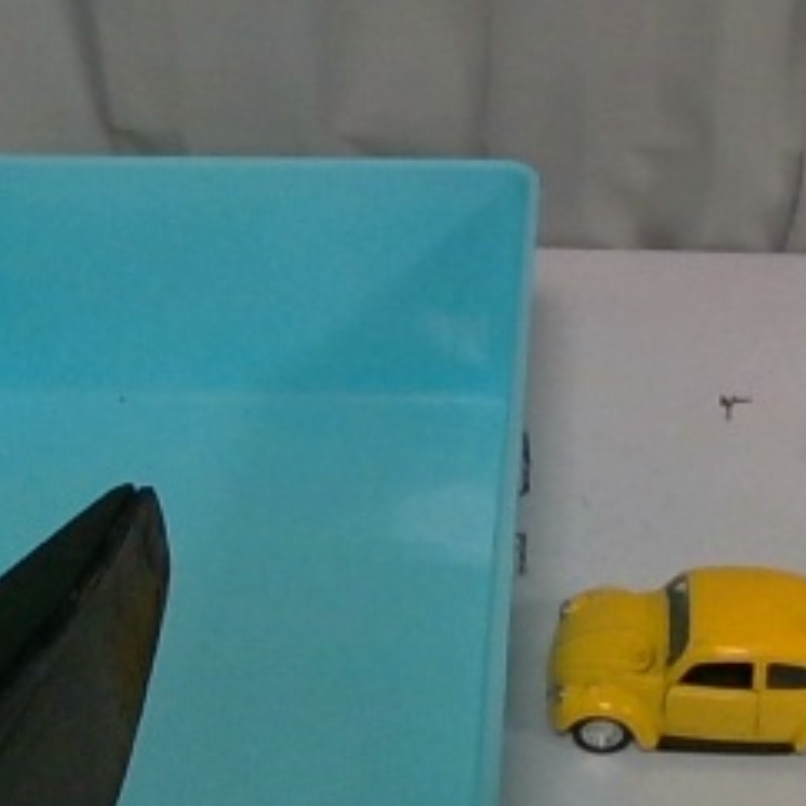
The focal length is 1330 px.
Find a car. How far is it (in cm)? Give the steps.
Pixel: (734, 661)
Edges: (729, 746), (736, 567)
Size in the image = sqrt((736 - 729)^2 + (746 - 567)^2) = 179 px
Actual size ≈ 5.0 cm
Depth = focal length * actual size / size in the image = 1330 * 5.0 / 179 = 37.2 cm
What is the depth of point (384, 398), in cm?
51.4
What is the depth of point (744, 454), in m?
0.494
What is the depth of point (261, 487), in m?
0.473
